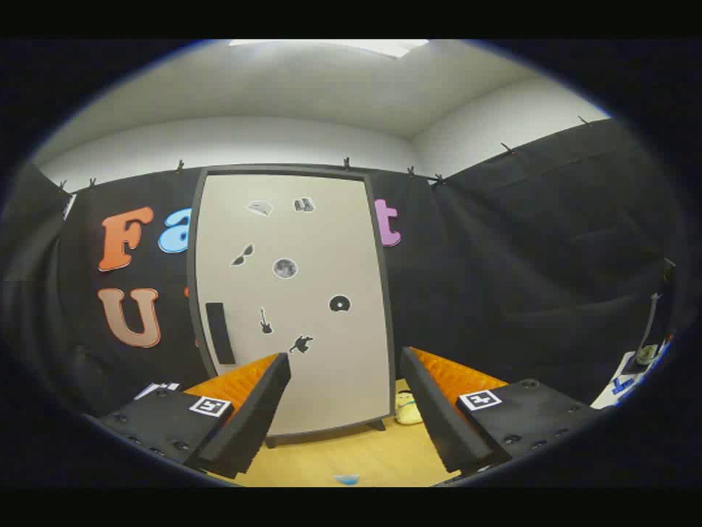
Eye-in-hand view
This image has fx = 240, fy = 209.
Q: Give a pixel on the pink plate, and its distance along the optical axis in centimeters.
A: Not in this picture.
Q: What distance separates the dark vertical handle from the camera, in centimeters? Number only.
A: 34.8
Q: Does the photo show a cabinet?
A: Yep.
